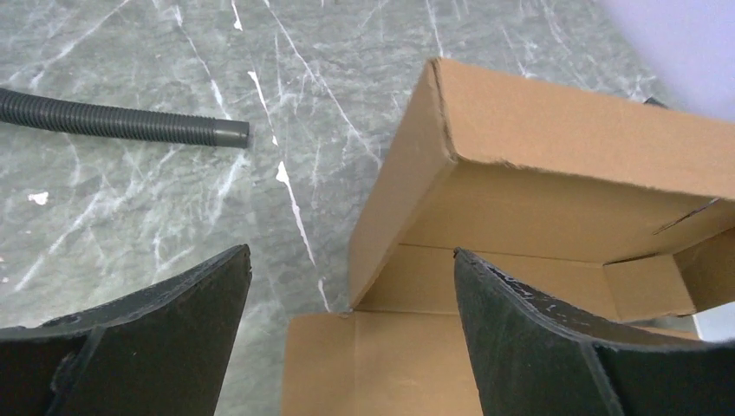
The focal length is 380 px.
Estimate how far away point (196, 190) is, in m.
0.305
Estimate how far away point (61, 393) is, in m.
0.058
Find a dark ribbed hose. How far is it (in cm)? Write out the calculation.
Position in the image: (44, 113)
Edges: (120, 138), (125, 108)
Size in the image = sqrt((125 - 120)^2 + (138 - 108)^2) = 30 px
Physical size: about 2.3 cm
Distance from the camera = focal length * physical size / size in the image = 380 * 2.3 / 30 = 29.1 cm
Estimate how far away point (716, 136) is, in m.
0.207
